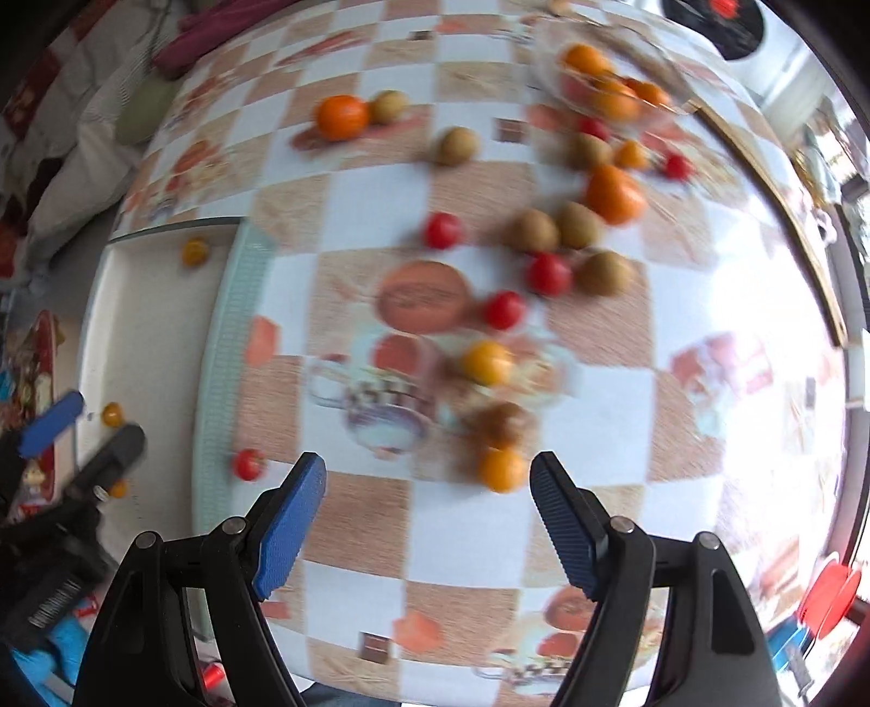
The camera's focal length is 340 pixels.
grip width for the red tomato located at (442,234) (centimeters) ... 2.0
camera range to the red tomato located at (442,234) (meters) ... 0.161
